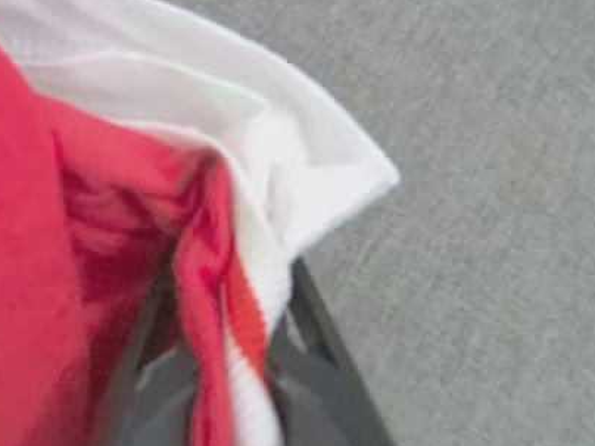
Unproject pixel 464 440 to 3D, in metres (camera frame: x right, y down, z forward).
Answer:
(0.038, 0.050, 0.176)

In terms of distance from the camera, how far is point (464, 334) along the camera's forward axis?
0.177 m

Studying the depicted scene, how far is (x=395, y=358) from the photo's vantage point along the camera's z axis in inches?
6.61

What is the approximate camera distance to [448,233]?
0.176 meters

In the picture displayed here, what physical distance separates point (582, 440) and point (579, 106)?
0.086m

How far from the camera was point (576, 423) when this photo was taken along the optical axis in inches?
7.54

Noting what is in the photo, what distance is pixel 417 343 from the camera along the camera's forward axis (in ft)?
0.560

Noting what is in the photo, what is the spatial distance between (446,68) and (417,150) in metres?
0.023

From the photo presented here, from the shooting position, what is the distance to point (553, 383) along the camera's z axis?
0.189 meters

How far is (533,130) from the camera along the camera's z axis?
7.51 inches

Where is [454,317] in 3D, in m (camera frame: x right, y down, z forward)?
(0.036, 0.022, 0.176)

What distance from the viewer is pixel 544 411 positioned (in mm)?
187

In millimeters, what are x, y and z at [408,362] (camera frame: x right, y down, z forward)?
(25, 31, 169)

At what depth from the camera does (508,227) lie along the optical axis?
185 millimetres
